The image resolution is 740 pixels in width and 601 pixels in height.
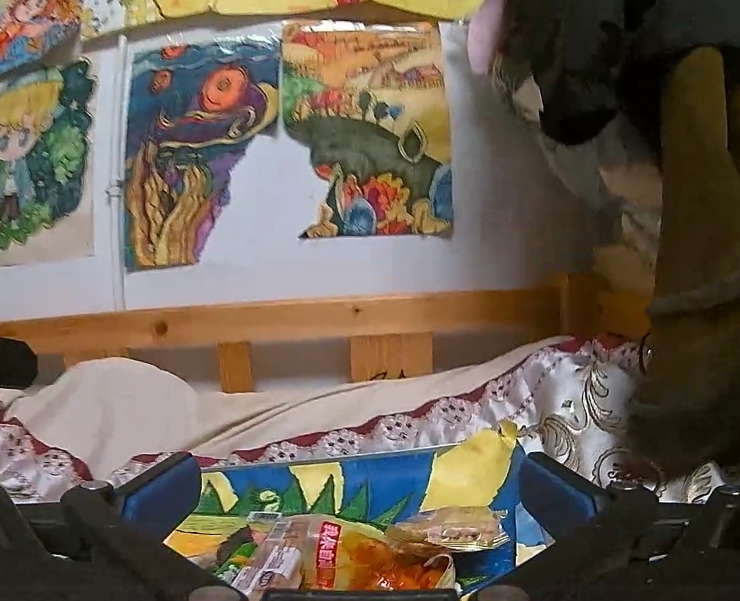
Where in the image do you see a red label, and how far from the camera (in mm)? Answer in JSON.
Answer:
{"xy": [327, 555], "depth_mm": 297}

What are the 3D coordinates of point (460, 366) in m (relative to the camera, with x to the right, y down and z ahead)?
(0.129, 0.093, 0.697)

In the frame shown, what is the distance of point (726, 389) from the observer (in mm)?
303

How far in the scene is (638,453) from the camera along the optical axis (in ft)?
1.219

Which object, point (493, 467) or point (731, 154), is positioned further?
point (493, 467)

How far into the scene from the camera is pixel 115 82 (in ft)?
2.215

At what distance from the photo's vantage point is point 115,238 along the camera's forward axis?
0.697 metres

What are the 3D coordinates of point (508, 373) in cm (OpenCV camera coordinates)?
(16.8, 8.7, 57.9)

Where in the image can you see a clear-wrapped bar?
[272, 565]

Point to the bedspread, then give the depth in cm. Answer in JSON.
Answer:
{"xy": [584, 403], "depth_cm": 44.6}

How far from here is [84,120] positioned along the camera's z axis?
26.57 inches

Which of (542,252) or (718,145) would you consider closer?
(718,145)

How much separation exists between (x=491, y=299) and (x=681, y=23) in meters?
0.463

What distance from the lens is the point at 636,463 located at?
1.189 ft

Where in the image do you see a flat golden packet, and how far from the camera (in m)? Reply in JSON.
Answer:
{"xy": [450, 530], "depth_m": 0.297}

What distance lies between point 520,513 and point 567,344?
0.876 ft

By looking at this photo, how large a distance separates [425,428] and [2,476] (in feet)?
1.575

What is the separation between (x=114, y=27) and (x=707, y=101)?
826 millimetres

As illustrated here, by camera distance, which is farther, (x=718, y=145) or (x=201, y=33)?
(x=201, y=33)

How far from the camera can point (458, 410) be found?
0.554 meters

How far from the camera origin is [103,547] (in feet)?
0.204
